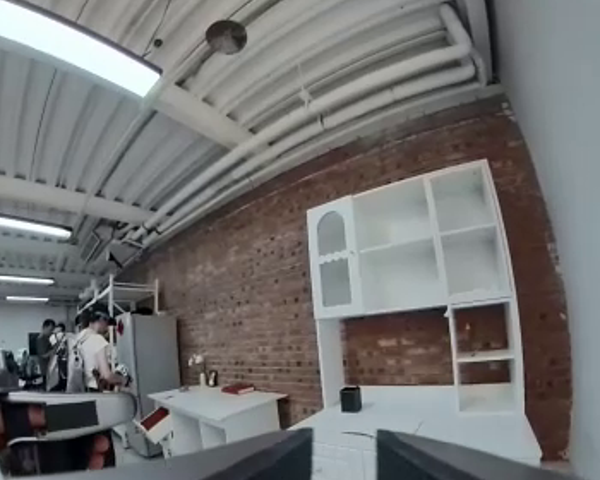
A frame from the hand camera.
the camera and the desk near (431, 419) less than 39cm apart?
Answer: no
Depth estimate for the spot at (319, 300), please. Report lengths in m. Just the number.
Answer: 1.390
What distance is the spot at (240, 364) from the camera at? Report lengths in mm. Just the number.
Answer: 2119
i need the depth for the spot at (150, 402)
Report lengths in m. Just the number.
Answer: 2.234
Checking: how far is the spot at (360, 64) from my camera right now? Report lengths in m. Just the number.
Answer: 1.665
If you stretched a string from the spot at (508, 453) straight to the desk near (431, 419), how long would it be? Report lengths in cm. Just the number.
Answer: 41.9
